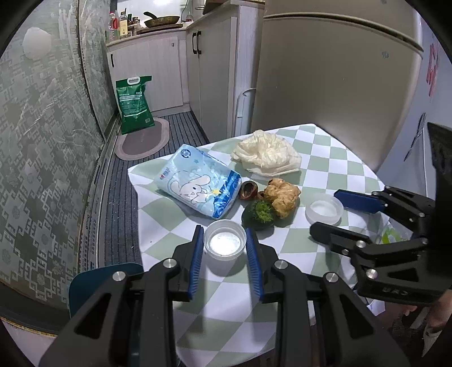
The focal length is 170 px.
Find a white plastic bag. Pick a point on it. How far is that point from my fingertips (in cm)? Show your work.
Where the fingertips would meet: at (223, 232), depth ~ 13.1 cm
White plastic bag: at (265, 154), depth ~ 19.1 cm
Forward = object depth - fingertip depth = 19.1 - 13.1 = 6.0 cm
Right of the fingertips ~ 4.7 cm
Down from the fingertips ~ -7.1 cm
Straight-line distance = sqrt(forward**2 + right**2 + down**2) = sqrt(6.0**2 + 4.7**2 + (-7.1)**2) = 10.4 cm
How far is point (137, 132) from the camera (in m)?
1.107
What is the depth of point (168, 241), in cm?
12.9
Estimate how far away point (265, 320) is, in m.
0.091
